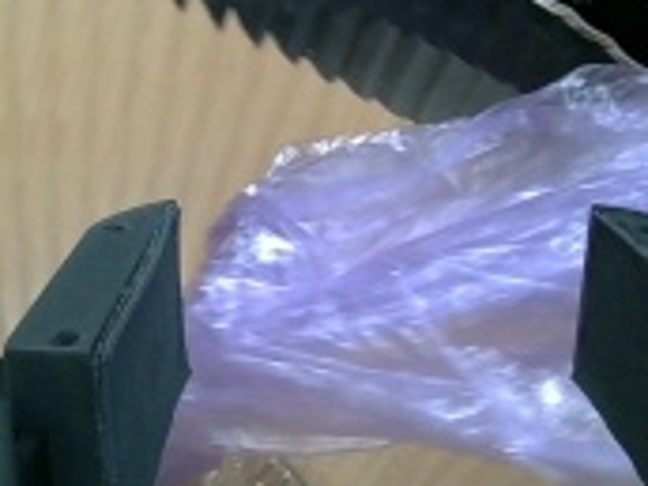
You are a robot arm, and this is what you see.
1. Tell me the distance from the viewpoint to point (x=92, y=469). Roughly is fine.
0.07 m
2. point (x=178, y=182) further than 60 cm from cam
no
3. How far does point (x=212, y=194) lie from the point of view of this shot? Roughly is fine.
0.24 m
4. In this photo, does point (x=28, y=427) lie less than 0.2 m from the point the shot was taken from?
yes
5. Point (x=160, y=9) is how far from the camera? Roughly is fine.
0.22 m
